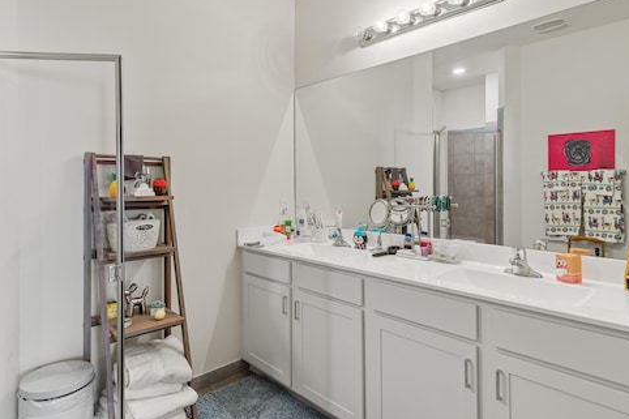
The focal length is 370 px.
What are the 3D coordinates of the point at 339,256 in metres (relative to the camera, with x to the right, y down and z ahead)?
(0.14, 0.27, 2.22)

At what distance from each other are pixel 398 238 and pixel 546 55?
1.19m

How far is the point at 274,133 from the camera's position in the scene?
2.67 metres

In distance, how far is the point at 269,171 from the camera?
8.67 ft

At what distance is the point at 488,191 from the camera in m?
1.91

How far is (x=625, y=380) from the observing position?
44.9 inches

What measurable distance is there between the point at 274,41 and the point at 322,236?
148 centimetres

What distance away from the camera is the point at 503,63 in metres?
1.82

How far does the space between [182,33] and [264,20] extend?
0.68 meters

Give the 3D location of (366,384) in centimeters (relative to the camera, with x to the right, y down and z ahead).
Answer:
(23, 81, 180)

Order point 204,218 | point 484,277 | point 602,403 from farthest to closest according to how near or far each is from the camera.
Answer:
1. point 204,218
2. point 484,277
3. point 602,403

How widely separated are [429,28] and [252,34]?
3.88 ft

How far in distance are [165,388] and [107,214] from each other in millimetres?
871

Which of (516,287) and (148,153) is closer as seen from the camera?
(516,287)

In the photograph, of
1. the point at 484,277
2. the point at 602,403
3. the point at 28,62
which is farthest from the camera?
the point at 484,277

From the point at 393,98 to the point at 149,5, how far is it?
60.1 inches

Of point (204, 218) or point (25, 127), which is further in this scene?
point (204, 218)

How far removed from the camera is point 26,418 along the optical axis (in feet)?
4.73

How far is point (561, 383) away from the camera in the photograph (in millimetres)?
1243

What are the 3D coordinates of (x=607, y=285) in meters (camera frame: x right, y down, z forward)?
(1.16, 0.29, 1.57)

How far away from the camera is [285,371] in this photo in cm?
220

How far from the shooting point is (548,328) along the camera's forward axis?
1.26 meters
